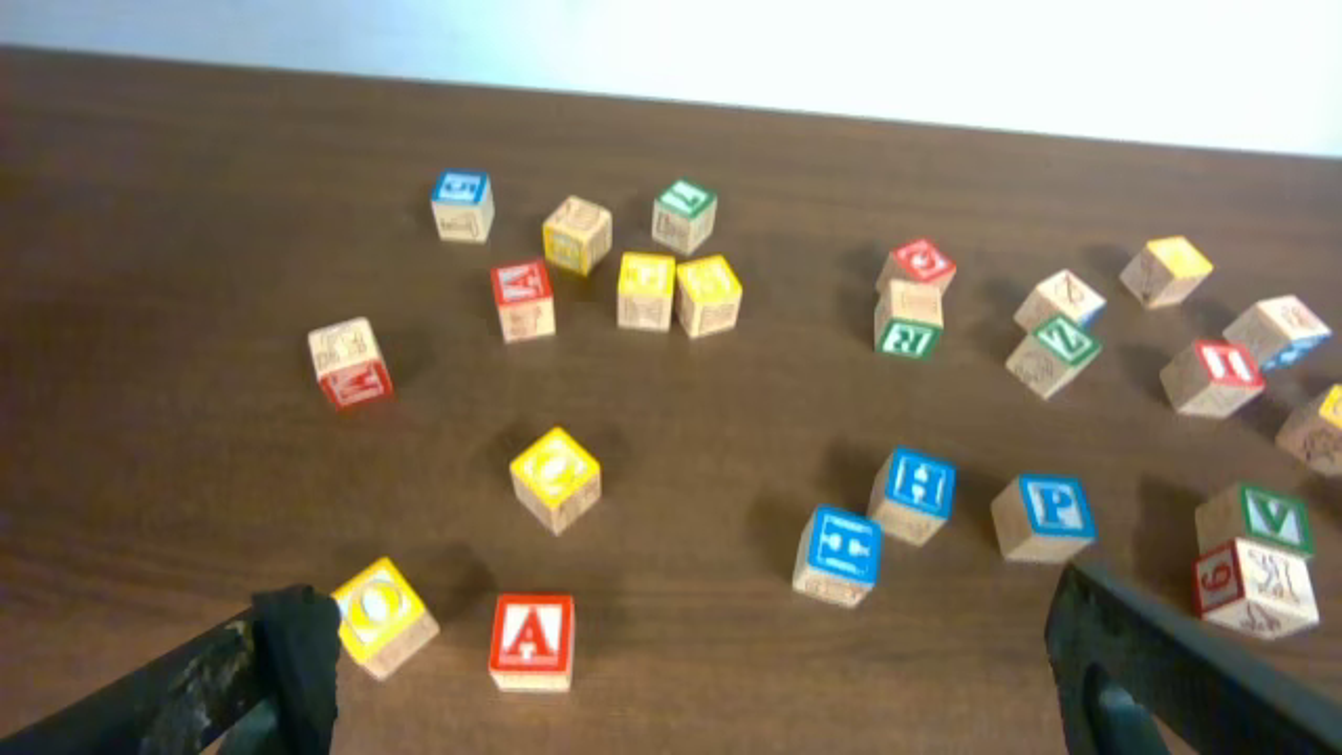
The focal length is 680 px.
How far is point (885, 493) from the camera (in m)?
0.316
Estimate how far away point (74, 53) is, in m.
0.543
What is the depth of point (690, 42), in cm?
51.5
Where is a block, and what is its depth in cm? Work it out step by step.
Position in the image: (388, 628)
Edge pixels: (348, 581), (408, 657)
Size in the image = √((408 - 348)² + (657 - 581)²) = 97 px
Actual size ≈ 4.1 cm
Depth = focal length · actual size / size in the image = 680 · 4.1 / 97 = 28.7 cm
